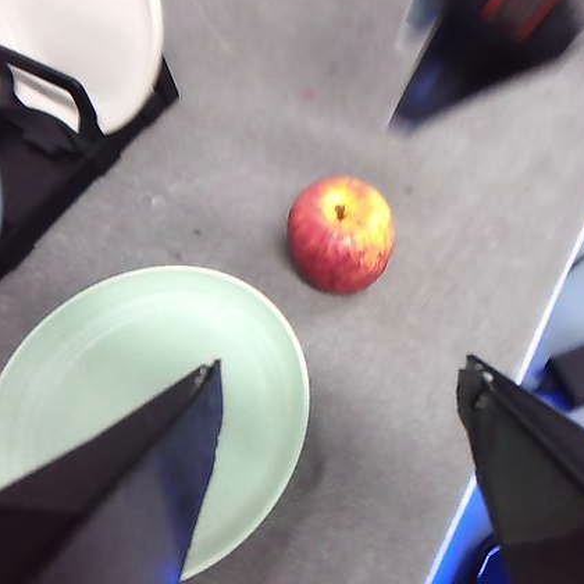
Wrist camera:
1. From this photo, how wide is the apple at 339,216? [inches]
2.7 inches
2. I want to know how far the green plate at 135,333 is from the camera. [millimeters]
437 millimeters
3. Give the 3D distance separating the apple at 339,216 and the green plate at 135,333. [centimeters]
16.5 centimeters
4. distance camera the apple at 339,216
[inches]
16.0 inches
